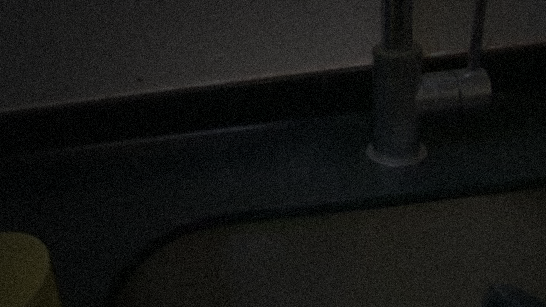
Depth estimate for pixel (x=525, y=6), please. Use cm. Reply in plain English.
Roughly 49.6 centimeters.
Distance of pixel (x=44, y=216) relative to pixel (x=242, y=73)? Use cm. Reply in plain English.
It comes to 23.0 centimeters.
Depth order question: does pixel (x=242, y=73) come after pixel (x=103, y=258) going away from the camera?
yes
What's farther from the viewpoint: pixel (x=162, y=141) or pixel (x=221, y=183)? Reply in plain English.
Pixel (x=162, y=141) is the more distant one.
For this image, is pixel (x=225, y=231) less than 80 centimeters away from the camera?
yes
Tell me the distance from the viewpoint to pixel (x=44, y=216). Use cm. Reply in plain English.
Around 42.6 centimeters.
